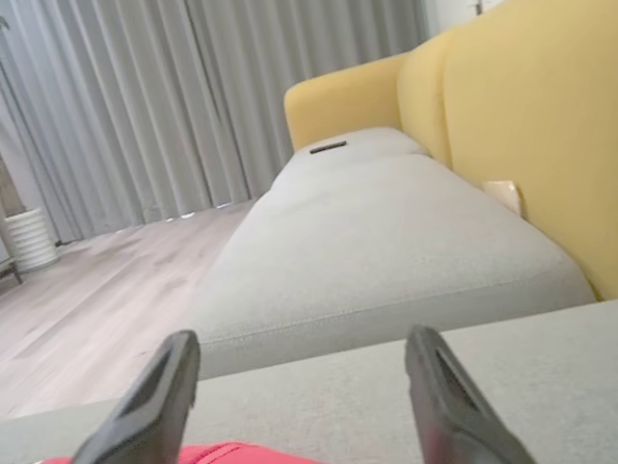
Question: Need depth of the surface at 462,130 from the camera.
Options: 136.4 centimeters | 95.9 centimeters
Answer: 136.4 centimeters

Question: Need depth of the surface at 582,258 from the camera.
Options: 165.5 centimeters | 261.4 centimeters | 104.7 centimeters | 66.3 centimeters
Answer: 66.3 centimeters

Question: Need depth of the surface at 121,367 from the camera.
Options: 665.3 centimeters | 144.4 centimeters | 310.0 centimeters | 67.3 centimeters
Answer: 144.4 centimeters

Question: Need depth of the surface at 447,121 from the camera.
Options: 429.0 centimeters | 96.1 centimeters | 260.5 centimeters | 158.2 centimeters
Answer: 158.2 centimeters

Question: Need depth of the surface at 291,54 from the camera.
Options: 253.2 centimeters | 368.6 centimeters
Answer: 368.6 centimeters

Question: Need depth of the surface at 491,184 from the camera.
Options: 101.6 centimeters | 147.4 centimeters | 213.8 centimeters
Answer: 101.6 centimeters

